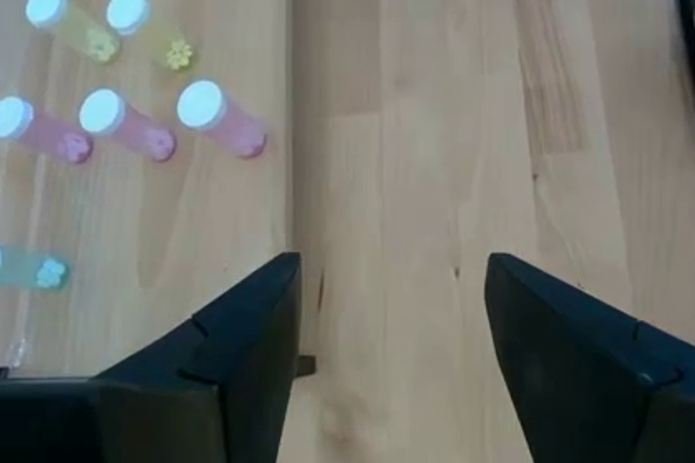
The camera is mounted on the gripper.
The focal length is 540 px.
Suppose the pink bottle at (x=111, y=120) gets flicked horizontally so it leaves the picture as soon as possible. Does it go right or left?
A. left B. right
A
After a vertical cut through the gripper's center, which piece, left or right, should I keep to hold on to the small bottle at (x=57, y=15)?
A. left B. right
A
